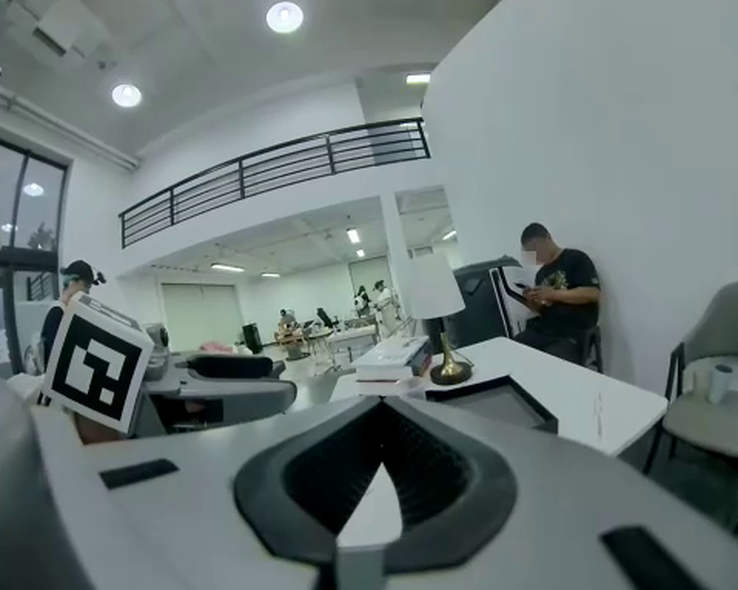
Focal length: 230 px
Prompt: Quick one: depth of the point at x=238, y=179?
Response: about 3.44 metres

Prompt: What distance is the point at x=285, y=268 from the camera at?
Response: about 6.55 metres

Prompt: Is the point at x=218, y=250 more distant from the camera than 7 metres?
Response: no

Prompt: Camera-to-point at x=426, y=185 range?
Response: about 3.20 metres

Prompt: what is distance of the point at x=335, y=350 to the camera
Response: about 3.46 metres

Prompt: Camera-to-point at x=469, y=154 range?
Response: about 2.22 metres

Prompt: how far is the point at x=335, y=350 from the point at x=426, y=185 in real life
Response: about 2.83 metres

